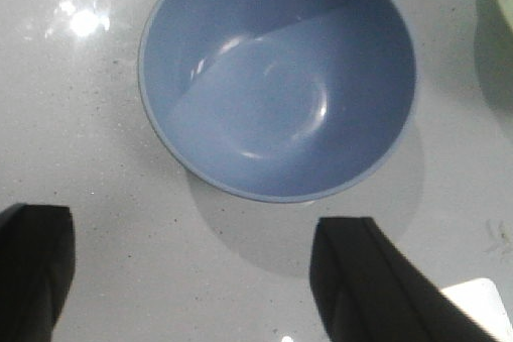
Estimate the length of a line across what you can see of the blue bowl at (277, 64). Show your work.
Real size ~ 13.2 cm
Edge pixels: (139, 72), (414, 72)
Size in pixels = 414 - 139 = 275 px
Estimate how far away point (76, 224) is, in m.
0.276
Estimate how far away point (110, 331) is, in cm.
26.2
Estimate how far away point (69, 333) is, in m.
0.262
